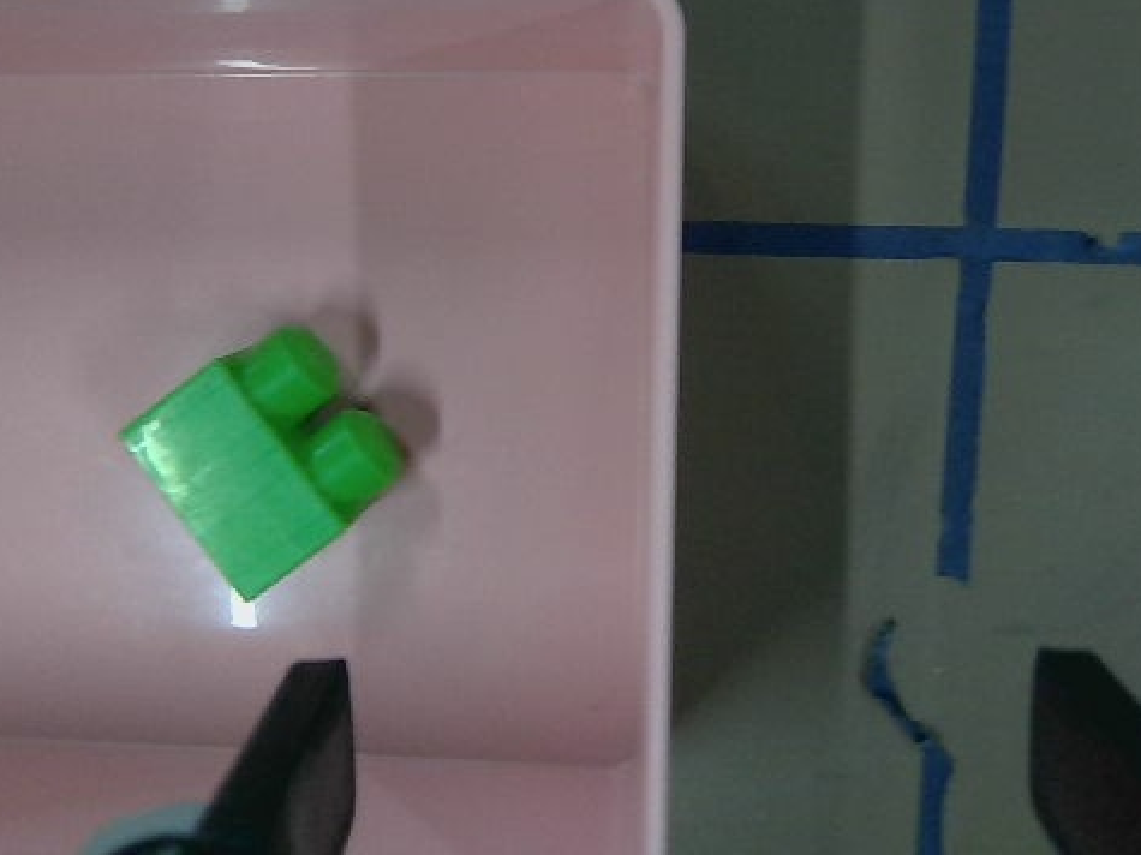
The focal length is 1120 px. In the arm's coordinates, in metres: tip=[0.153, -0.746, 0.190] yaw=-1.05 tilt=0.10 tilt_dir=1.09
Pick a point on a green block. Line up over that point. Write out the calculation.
Green block: at (265, 483)
Going straight down, the gripper lands at: (681, 547)
Error right in the image ≈ -0.119 m
Error up in the image ≈ -0.003 m
Image right, in the arm's axes = (cos(yaw), sin(yaw)) = (cos(-1.05), sin(-1.05)) = (0.498, -0.867)
Image up, in the arm's axes = (-sin(yaw), cos(yaw)) = (0.867, 0.498)
Move = error right × image right + error up × image up = -0.119 × (0.498, -0.867) + (-0.003) × (0.867, 0.498) = (-0.062, 0.102) m
Target = tip + move = (0.153, -0.746) + (-0.062, 0.102) = (0.091, -0.644) m
Length of the move = √((-0.062)² + 0.102²) = 0.119 m
Lined up to begin with (within 0.02 m)? 0.119 ≥ 0.02, so no
